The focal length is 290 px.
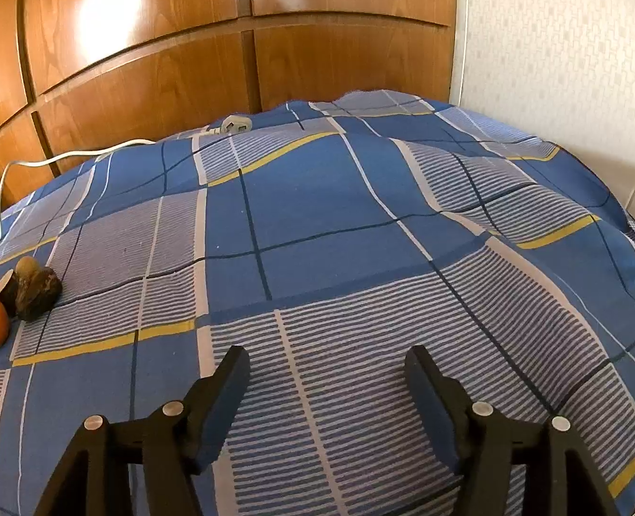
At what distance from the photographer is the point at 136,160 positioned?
0.290 m

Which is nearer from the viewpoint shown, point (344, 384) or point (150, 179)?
point (344, 384)

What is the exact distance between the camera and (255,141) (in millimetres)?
259

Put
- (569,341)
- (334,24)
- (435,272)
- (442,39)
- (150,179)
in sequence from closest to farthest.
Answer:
(569,341), (435,272), (150,179), (334,24), (442,39)

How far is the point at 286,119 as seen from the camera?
38.0cm

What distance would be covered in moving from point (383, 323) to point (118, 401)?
0.139 m

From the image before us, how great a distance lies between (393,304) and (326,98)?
43.7cm

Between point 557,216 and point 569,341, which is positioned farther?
point 557,216

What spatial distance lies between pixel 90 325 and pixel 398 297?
0.617 feet

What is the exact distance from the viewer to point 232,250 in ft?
0.600

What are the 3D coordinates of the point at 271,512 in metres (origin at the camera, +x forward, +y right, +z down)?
(0.072, -0.017, 0.088)

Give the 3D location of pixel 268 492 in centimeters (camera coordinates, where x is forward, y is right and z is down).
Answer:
(7.9, -1.8, 8.4)

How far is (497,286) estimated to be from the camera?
13.9 centimetres

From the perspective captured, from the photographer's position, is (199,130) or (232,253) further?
(199,130)

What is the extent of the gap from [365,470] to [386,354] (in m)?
0.053

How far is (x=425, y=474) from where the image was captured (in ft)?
0.263

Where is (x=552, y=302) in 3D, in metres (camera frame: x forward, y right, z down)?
(0.107, 0.113, 0.020)

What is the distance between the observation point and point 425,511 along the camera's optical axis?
6.8 centimetres

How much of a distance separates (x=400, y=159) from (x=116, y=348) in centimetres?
24.1

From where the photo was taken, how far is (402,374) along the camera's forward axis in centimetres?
11.5

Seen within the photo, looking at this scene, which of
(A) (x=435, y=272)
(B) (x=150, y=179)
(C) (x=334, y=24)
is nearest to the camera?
(A) (x=435, y=272)

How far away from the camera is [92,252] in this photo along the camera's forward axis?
0.195 metres

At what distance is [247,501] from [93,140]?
538 millimetres
